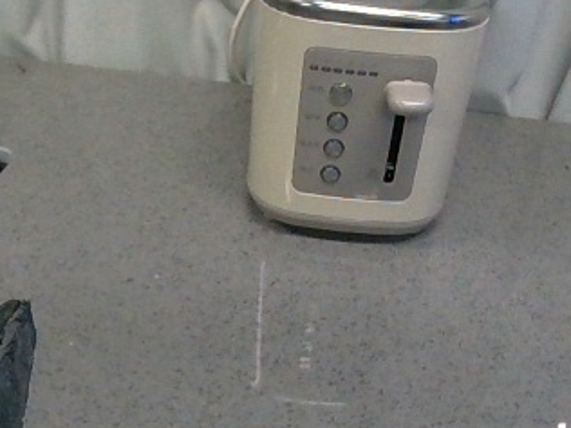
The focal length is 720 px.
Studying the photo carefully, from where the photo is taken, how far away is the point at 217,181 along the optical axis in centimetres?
59.4

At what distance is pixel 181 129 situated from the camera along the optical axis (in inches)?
26.19

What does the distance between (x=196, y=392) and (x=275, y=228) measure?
167 mm

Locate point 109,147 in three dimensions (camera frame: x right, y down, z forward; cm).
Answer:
(-15.5, -5.9, 62.8)

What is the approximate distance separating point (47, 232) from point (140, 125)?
17.7 cm

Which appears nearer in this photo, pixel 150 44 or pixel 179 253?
pixel 179 253

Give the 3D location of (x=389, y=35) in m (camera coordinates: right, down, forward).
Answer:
(0.063, -0.109, 0.438)

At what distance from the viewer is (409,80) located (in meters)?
0.45

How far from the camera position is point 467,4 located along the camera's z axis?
1.483 feet

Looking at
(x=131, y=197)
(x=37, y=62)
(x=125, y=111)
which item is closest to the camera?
(x=131, y=197)

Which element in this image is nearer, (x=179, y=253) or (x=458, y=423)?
(x=458, y=423)

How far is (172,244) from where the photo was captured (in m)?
0.52

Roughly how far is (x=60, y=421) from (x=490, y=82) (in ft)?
1.66

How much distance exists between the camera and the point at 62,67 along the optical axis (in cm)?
76.3

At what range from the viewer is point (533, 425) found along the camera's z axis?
0.41 metres

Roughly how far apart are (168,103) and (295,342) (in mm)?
339

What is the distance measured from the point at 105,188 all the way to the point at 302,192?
0.17m

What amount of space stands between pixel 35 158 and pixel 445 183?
0.34m

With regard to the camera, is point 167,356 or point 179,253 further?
point 179,253

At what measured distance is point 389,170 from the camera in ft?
1.61

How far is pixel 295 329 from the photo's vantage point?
46.0cm

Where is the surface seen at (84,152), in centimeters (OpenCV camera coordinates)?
(-17.5, -5.3, 62.0)

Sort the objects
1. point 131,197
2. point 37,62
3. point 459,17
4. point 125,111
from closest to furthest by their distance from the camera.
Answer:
point 459,17, point 131,197, point 125,111, point 37,62
